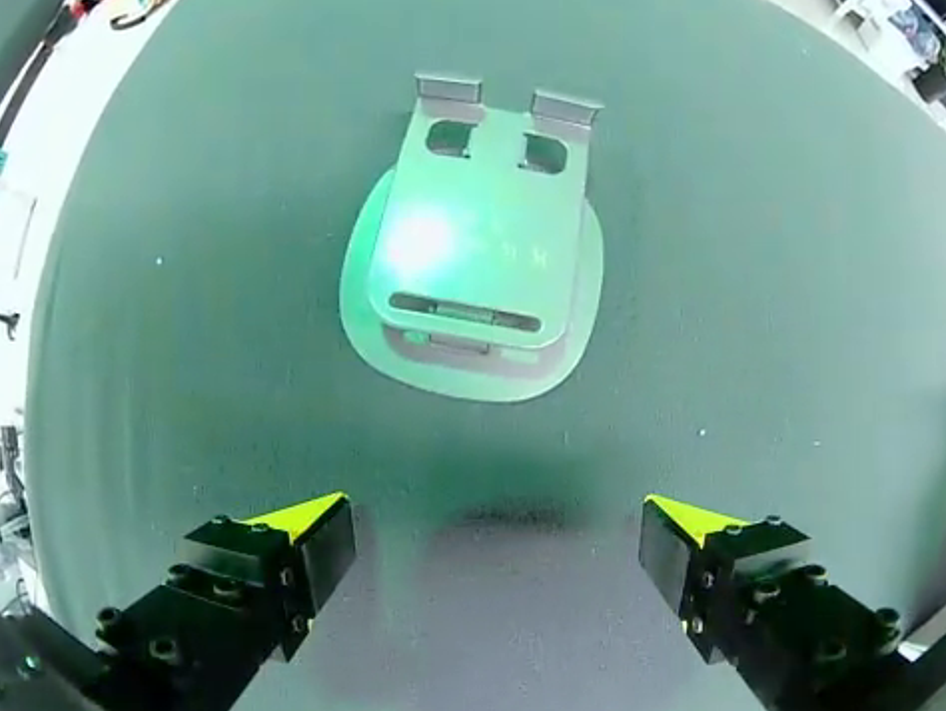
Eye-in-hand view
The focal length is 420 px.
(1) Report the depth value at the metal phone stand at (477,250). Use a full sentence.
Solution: The metal phone stand at (477,250) lies at roughly 114 millimeters from the camera.
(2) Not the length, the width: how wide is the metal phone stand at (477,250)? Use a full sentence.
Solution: Edge to edge, the metal phone stand at (477,250) spans 83 millimeters.
